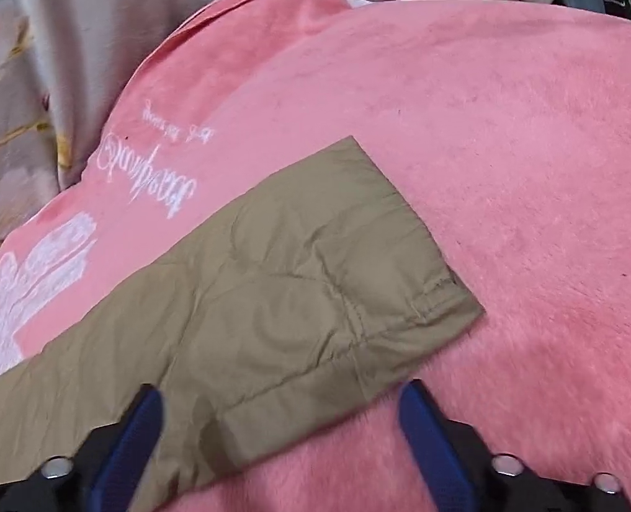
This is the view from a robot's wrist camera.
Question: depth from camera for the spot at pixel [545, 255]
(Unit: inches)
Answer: approx. 4.5 in

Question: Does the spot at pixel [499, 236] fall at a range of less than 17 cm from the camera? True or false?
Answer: true

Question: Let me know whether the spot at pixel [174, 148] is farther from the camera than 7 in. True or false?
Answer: true

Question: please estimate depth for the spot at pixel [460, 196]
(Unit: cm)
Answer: approx. 14.9 cm

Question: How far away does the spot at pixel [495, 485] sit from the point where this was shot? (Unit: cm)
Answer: approx. 6.3 cm

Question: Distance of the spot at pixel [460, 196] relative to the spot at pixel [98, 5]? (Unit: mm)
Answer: approx. 475 mm

